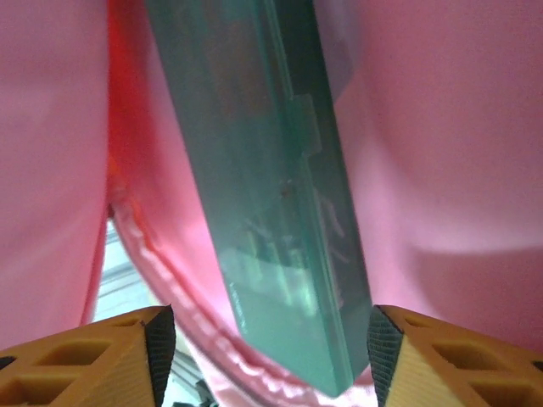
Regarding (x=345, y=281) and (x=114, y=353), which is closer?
(x=114, y=353)

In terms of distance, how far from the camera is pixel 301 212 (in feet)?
0.351

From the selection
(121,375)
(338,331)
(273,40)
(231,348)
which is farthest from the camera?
(231,348)

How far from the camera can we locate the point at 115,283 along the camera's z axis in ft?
2.189

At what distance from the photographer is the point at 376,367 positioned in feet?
0.293

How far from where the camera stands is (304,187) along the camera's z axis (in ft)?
0.345

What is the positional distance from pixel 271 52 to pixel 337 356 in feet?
0.338

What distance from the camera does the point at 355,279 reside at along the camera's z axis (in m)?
0.121

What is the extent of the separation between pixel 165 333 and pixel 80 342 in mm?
22

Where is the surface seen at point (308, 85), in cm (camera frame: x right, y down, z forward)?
(1.2, -3.6, 10.2)

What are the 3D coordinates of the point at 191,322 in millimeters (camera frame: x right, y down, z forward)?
(-53, 83, 228)

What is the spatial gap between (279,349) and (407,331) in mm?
81

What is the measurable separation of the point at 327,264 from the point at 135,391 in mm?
66

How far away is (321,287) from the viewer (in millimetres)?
113

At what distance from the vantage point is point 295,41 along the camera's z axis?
0.098m

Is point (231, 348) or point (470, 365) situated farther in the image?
point (231, 348)

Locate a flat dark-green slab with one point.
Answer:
[254, 169]

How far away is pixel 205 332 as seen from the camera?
0.223 metres
